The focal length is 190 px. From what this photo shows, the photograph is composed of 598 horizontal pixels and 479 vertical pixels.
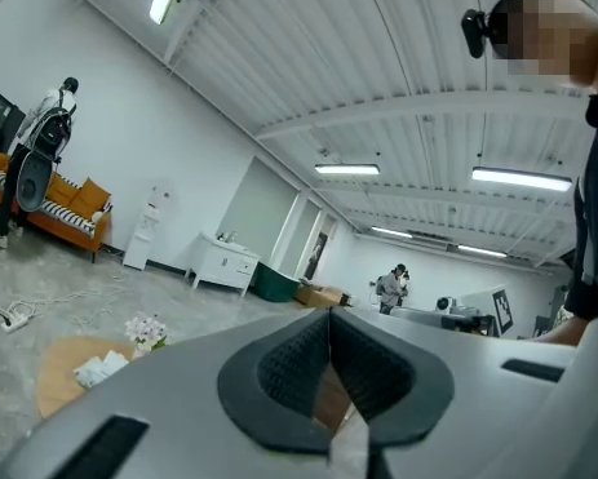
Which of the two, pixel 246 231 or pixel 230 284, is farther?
pixel 246 231

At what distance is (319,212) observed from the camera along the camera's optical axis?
526.7 centimetres

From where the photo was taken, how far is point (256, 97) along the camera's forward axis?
2448 mm

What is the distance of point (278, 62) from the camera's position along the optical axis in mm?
1703

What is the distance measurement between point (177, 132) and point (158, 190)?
0.96 metres

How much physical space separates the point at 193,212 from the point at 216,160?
0.95m

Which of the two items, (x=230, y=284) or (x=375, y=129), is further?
(x=230, y=284)

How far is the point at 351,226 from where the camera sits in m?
5.60

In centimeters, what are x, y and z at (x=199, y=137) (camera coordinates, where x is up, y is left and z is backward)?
(160.1, 166.4, -280.9)

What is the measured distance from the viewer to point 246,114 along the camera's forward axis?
117.76 inches

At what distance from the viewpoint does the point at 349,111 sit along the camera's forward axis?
1.91m

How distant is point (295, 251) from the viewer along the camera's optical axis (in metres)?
5.09

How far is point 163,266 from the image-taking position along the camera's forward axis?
2.89m

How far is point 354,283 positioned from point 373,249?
1.09 meters

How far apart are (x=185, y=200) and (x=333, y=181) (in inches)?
118.59

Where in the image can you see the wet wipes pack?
(97, 367)

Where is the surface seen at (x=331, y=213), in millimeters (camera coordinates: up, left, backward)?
(715, -887, -5322)

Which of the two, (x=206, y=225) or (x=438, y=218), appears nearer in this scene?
(x=206, y=225)
